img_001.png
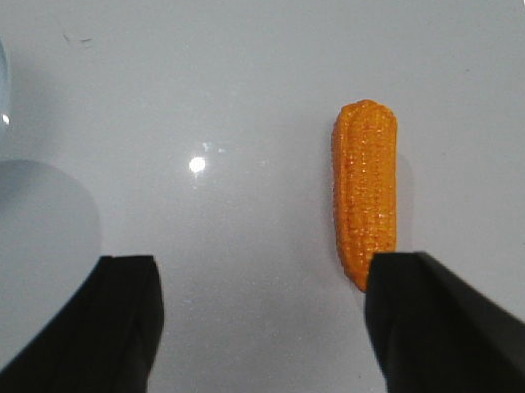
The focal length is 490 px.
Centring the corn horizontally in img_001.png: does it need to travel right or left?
left
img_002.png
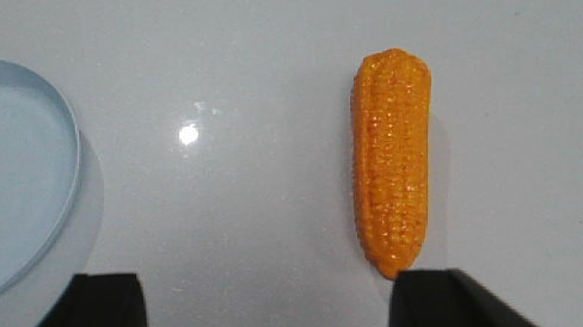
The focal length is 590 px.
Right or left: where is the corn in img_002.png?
right
